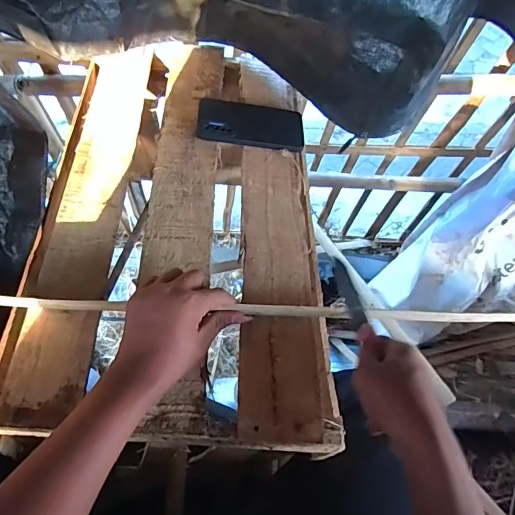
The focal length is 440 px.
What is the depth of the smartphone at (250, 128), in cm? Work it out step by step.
Opposite edges: (197, 118), (303, 133)
Physical size parallel to the image plane ≈ 16.1 cm
Apparent size = √((303 - 197)² + (133 - 118)²) = 107 px
Depth = focal length · physical size / apparent size = 440 · 16.1 / 107 = 66.2 cm
